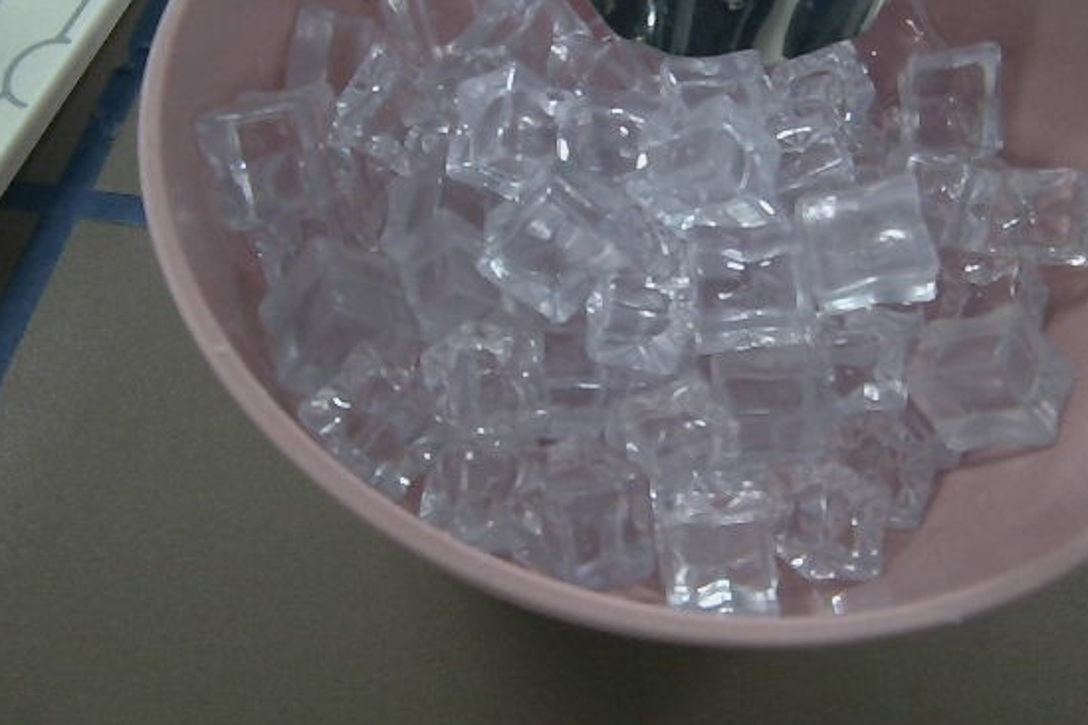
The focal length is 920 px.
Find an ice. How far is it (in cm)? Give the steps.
Location: (987, 379)
Edges: (908, 386), (1070, 372)
Size in the image = √((1070 - 908)² + (386 - 372)²) = 163 px
Real size ≈ 3.2 cm
Distance from the camera = focal length × real size / size in the image = 920 × 3.2 / 163 = 18.1 cm
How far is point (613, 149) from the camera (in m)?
0.201
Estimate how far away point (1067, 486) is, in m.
0.161
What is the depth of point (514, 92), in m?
0.197
